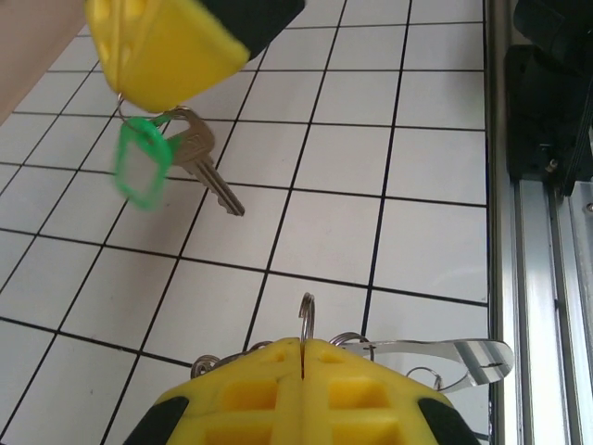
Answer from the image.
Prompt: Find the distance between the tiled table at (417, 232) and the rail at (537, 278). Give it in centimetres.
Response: The straight-line distance between the tiled table at (417, 232) and the rail at (537, 278) is 10.7 centimetres.

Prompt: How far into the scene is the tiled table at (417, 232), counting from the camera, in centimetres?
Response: In camera coordinates, the tiled table at (417, 232) has a depth of 35.3 centimetres.

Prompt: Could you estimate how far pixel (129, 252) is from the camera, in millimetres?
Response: From where the picture was taken, pixel (129, 252) is about 403 millimetres away.

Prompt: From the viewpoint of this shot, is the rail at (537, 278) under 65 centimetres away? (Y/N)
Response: Y.

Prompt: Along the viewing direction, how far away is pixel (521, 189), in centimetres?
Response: From the lens, pixel (521, 189) is about 35.6 centimetres away.

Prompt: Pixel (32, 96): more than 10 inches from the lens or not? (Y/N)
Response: Y.

